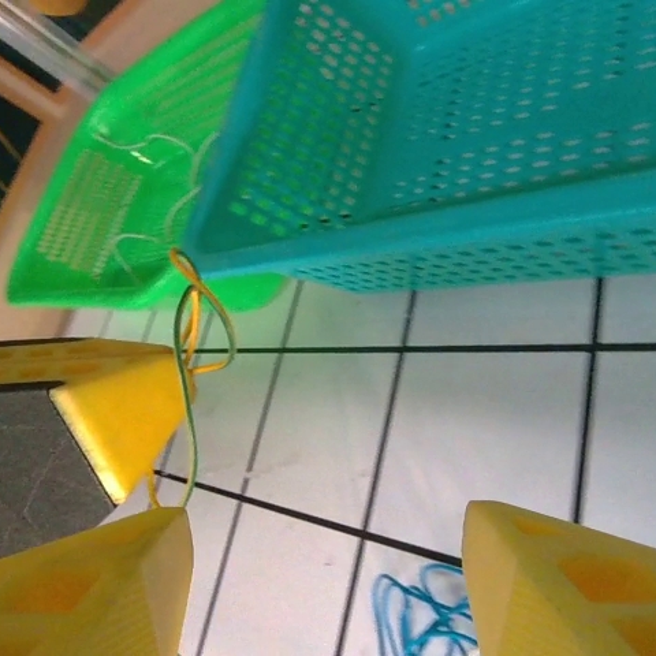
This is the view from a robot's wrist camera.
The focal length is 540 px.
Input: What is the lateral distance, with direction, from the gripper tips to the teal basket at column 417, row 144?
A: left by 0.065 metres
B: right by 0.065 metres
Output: B
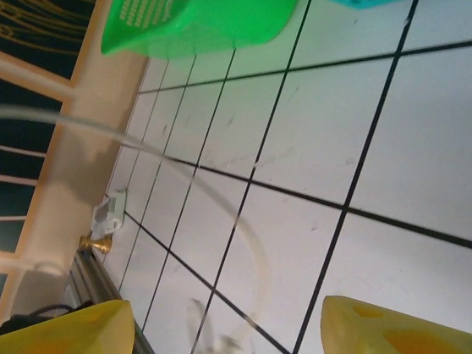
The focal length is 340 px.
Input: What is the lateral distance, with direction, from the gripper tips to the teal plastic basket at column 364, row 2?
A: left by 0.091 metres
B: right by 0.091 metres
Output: B
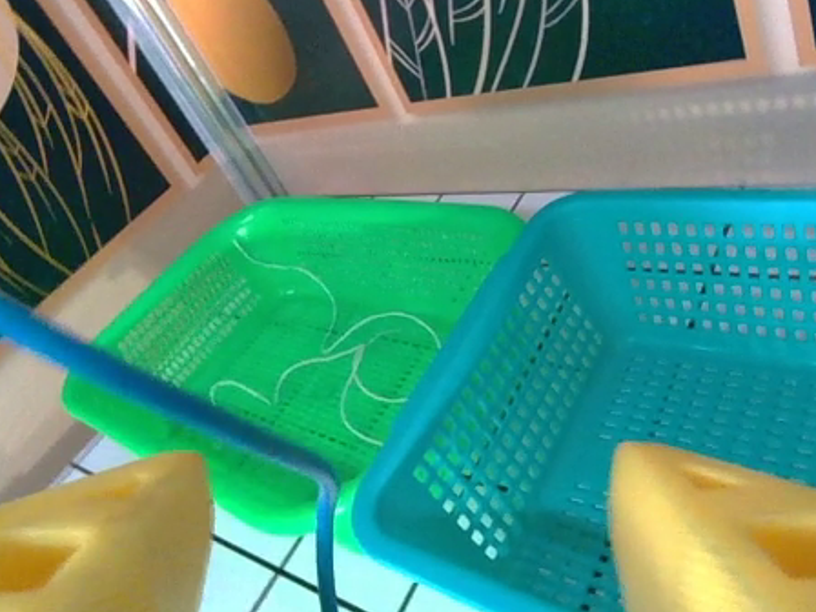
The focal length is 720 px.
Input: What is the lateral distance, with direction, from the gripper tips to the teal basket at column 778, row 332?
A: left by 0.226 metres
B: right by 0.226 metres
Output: B
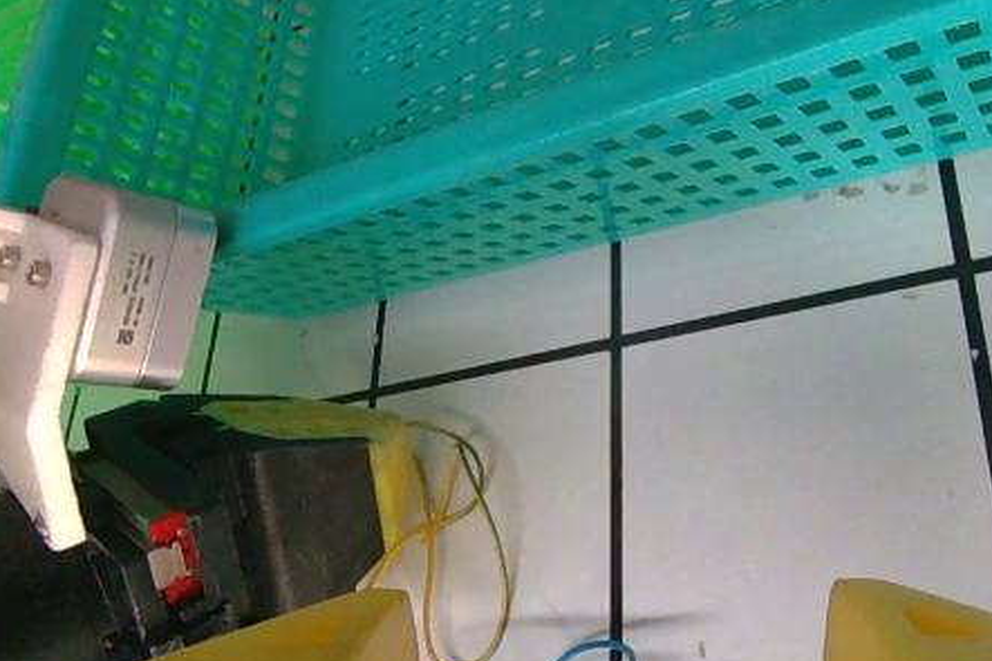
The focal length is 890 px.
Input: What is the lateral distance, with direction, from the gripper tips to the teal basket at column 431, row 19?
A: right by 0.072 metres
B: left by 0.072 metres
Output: B
